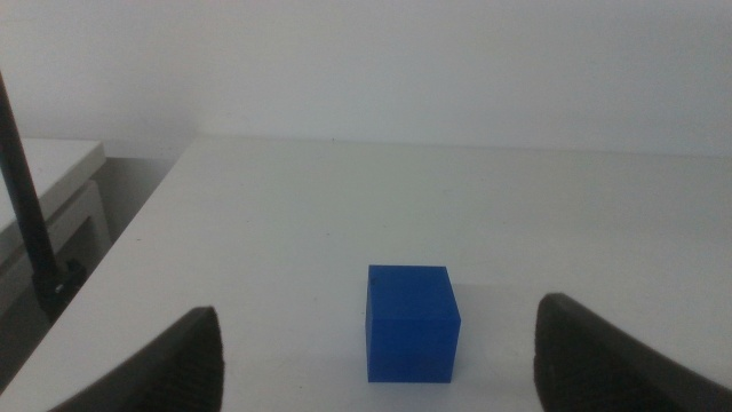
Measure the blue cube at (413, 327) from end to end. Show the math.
Real size ≈ 6.9 cm
Edges: (413, 266), (413, 381)
Apparent size = 381 - 266 = 115 px
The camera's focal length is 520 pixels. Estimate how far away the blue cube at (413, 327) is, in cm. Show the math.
Distance from the camera = focal length · real size / apparent size = 520 · 6.9 / 115 = 31.2 cm
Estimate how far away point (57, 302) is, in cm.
44.8
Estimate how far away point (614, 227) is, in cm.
48.6
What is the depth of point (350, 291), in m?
0.391
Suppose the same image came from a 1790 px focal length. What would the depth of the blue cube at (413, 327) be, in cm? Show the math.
Distance from the camera = focal length · real size / apparent size = 1790 · 6.9 / 115 = 107.4 cm
